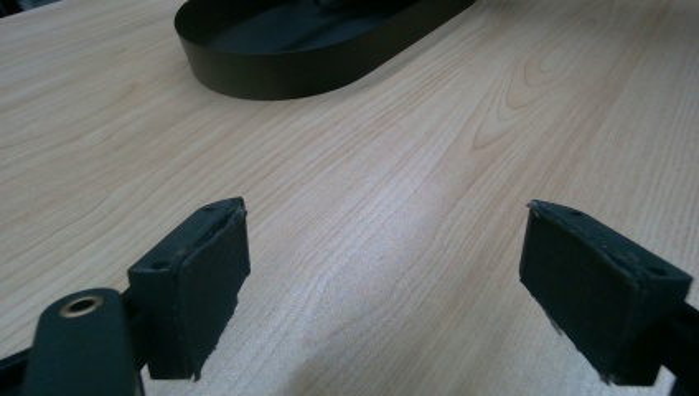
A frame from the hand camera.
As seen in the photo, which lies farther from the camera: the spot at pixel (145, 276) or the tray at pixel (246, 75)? the tray at pixel (246, 75)
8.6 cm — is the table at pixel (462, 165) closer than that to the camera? no
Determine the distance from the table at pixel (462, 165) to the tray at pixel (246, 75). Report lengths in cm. 13.9 cm
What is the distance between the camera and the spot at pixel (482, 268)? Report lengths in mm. 142 mm
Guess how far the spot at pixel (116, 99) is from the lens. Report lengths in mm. 244 mm
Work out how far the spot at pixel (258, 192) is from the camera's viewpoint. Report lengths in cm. 17.7 cm
